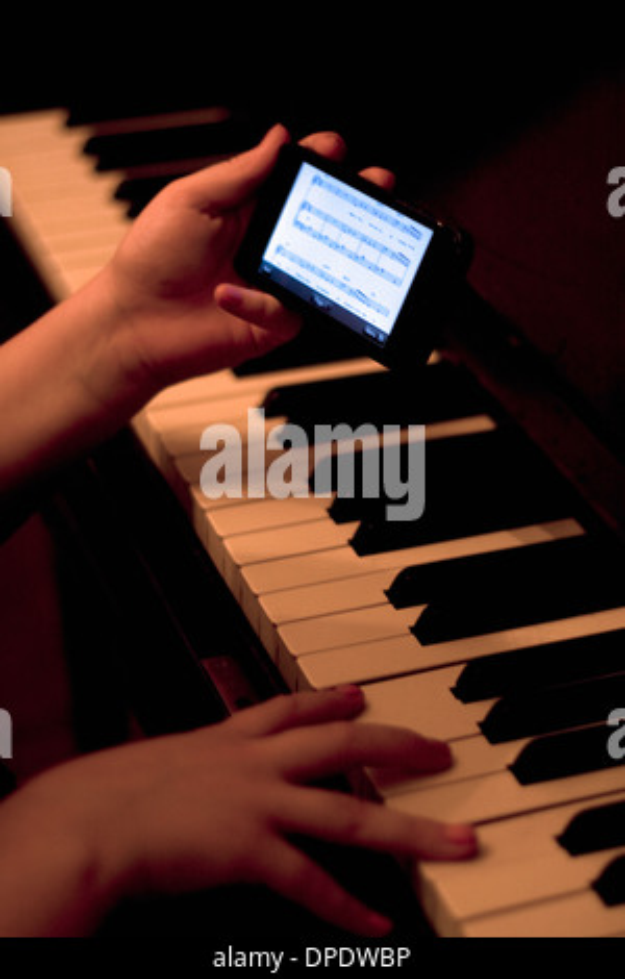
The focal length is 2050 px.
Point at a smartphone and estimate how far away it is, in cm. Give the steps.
Pixel: (353, 257)
Edges: (261, 196), (440, 315)
Size in the image = sqrt((440 - 261)^2 + (315 - 196)^2) = 215 px
Actual size: about 8.4 cm
Depth = focal length * actual size / size in the image = 2050 * 8.4 / 215 = 80.1 cm
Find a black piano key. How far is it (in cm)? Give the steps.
Pixel: (380, 398)
Edges: (263, 407), (482, 394)
Size in the image = sqrt((482 - 263)^2 + (407 - 394)^2) = 219 px
Actual size: about 9.5 cm
Depth = focal length * actual size / size in the image = 2050 * 9.5 / 219 = 88.9 cm
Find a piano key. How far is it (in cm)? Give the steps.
Pixel: (371, 563)
Edges: (242, 584), (580, 525)
Size in the image = sqrt((580 - 242)^2 + (584 - 525)^2) = 343 px
Actual size: about 13.2 cm
Depth = focal length * actual size / size in the image = 2050 * 13.2 / 343 = 78.9 cm
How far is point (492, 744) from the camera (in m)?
0.706
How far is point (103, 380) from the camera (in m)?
0.864
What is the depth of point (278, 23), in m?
1.094
